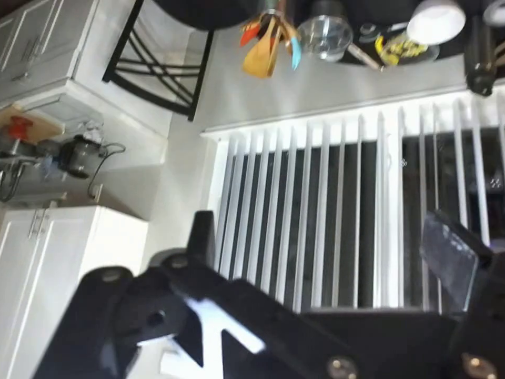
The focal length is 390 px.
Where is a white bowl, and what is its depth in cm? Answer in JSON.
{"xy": [435, 27], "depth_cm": 133.1}
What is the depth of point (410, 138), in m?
1.521
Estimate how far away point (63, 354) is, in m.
0.080
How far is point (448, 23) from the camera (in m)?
1.309
